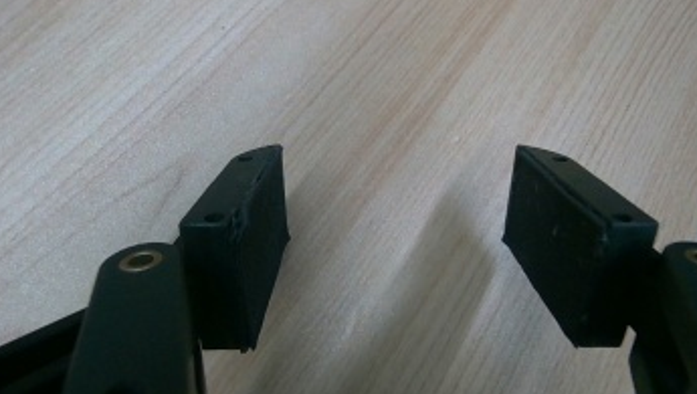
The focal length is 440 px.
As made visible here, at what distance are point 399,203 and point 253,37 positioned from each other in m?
0.06

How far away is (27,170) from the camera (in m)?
0.11

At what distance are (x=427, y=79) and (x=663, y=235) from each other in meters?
0.08

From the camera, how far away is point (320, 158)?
11.6 cm

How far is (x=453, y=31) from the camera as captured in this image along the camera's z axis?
132 millimetres

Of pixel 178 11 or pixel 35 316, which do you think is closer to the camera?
pixel 35 316

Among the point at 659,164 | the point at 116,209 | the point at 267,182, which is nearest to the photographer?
the point at 267,182

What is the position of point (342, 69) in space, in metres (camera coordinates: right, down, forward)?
(-0.002, -0.036, 0.124)

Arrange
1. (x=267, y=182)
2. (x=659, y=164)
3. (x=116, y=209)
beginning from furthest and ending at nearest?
(x=659, y=164)
(x=116, y=209)
(x=267, y=182)

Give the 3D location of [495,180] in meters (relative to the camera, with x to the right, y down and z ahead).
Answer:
(0.041, -0.005, 0.121)

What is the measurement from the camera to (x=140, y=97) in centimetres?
11.5

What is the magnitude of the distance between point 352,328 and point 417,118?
2.34 inches

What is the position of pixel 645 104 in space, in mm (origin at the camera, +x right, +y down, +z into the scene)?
(94, -29, 133)

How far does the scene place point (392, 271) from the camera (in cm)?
11.1

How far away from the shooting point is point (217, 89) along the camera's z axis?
118 millimetres

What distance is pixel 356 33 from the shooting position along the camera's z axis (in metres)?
0.13

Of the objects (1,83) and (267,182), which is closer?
(267,182)

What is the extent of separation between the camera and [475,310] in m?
0.11

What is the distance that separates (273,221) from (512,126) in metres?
0.08

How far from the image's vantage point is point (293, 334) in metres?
0.10

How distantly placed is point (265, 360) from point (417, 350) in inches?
1.42

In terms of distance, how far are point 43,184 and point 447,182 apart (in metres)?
0.10
